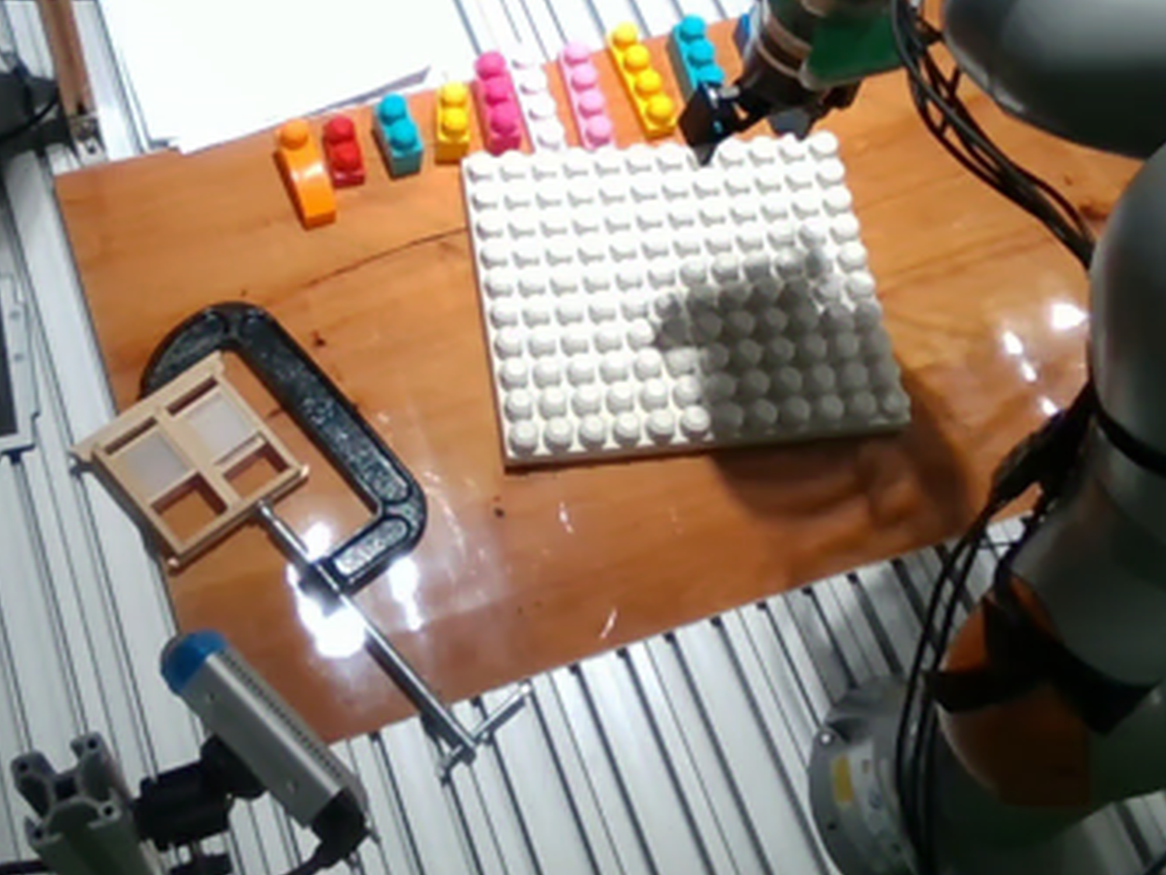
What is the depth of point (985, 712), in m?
0.951
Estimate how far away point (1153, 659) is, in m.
0.884
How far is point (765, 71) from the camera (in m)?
1.199
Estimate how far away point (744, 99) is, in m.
1.234
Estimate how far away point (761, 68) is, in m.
1.202
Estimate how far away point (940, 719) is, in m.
0.983
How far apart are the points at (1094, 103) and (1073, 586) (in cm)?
27.3
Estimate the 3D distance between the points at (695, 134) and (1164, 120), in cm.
48.2
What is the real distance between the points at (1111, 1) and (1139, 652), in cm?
35.7
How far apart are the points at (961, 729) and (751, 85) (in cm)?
51.2
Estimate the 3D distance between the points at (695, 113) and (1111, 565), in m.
0.519
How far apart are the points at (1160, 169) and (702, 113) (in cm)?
54.3
